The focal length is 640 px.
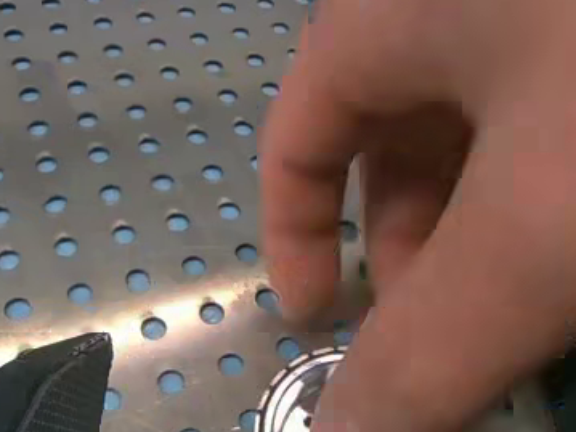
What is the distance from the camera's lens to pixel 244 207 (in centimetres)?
18.4

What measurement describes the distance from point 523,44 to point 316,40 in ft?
0.13

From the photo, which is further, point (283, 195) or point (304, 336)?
point (304, 336)

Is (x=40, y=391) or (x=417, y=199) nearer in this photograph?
(x=40, y=391)

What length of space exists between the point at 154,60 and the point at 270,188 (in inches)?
4.17

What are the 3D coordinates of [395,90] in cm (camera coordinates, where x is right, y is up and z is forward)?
(1.5, 1.8, 9.4)

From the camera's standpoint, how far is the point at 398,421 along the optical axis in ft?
0.28

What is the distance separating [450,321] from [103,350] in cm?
5.3

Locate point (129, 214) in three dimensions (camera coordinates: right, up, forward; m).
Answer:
(-0.045, 0.000, 0.177)

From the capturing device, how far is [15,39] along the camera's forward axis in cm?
21.9

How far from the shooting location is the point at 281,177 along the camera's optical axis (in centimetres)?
12.7

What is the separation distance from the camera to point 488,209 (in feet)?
0.23

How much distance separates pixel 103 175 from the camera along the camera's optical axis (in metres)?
0.18

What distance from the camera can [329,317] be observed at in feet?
0.54

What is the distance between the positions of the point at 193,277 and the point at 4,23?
0.12 meters

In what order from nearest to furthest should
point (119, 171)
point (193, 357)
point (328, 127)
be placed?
point (328, 127) < point (193, 357) < point (119, 171)

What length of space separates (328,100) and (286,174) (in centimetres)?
2.2

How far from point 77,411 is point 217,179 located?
114mm

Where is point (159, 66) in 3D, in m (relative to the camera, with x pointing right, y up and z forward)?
(-0.043, 0.050, 0.216)

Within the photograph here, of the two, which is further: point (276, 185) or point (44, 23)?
point (44, 23)

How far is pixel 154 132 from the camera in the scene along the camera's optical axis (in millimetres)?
198

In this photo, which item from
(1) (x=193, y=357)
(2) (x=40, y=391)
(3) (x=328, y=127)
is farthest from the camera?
(1) (x=193, y=357)

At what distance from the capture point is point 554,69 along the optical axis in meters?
0.07
